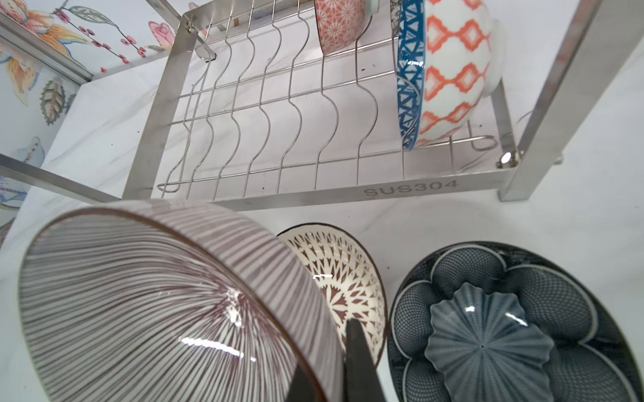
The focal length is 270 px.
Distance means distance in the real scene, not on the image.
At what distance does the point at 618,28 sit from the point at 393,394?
0.660 ft

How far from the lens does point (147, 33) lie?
52.6cm

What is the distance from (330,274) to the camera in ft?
0.788

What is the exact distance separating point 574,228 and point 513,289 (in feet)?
0.235

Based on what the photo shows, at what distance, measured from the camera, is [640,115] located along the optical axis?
195mm

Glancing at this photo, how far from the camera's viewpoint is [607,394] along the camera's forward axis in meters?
0.135

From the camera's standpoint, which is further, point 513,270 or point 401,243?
point 401,243

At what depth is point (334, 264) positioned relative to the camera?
23.7cm

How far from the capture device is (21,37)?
0.541 m

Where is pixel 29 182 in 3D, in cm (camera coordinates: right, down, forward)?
(-25.1, -1.6, 24.2)

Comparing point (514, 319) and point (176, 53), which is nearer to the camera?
point (514, 319)

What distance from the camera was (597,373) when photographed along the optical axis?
141mm

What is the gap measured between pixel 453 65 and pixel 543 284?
0.128m

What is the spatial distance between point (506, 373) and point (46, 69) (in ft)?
2.996

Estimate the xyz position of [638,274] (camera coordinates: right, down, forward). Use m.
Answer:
(0.207, 0.045, 0.174)

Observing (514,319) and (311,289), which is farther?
(514,319)

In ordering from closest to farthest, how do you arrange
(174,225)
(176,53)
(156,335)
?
(174,225) < (156,335) < (176,53)

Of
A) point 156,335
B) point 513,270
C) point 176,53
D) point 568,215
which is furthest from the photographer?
point 176,53

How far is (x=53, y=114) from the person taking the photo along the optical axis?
24.10 inches

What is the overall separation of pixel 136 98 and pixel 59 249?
1.689 feet

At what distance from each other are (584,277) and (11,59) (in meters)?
0.940

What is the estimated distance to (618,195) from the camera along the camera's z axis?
188 millimetres

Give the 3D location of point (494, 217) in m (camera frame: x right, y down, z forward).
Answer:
(0.140, 0.011, 0.216)
